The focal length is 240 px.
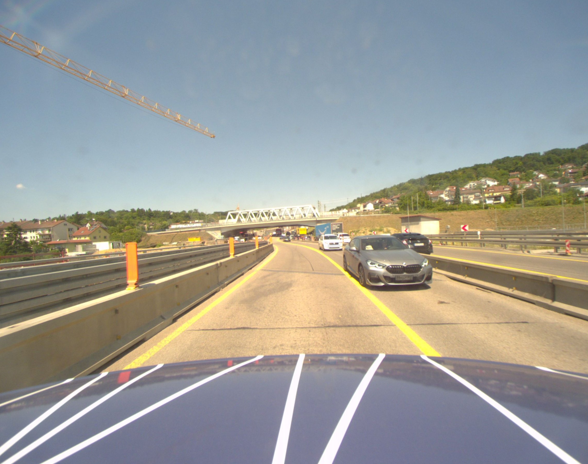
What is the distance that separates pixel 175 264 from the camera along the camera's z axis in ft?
22.3

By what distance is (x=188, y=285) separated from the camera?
17.0ft

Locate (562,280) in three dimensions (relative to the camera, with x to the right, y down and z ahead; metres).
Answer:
(8.22, 1.48, 6.89)

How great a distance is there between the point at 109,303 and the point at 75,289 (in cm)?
69

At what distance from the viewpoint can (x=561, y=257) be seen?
35.6ft

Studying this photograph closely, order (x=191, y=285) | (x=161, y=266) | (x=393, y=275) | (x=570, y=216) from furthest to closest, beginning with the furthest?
(x=570, y=216) → (x=393, y=275) → (x=161, y=266) → (x=191, y=285)

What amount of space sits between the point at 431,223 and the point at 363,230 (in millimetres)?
27975

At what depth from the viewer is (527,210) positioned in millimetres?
73300

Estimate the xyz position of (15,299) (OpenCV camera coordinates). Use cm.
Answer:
(-362, 88, 320)

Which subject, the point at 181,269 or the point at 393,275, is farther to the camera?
the point at 181,269

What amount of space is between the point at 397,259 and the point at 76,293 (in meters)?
7.32

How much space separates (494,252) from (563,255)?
3.36 metres

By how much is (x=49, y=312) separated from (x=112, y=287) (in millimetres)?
1104

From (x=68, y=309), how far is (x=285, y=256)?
14.5 m

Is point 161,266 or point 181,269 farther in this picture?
point 181,269

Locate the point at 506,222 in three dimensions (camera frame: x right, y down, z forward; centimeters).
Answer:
(6652, -282, 7122)

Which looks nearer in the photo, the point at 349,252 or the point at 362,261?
the point at 362,261

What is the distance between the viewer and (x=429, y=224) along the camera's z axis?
1840 inches

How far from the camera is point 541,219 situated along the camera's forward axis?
6793 cm

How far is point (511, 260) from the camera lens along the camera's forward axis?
11.2 m

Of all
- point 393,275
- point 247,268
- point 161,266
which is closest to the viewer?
point 161,266

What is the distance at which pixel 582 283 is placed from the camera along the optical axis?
645 centimetres

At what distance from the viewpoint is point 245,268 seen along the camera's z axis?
10.3 metres
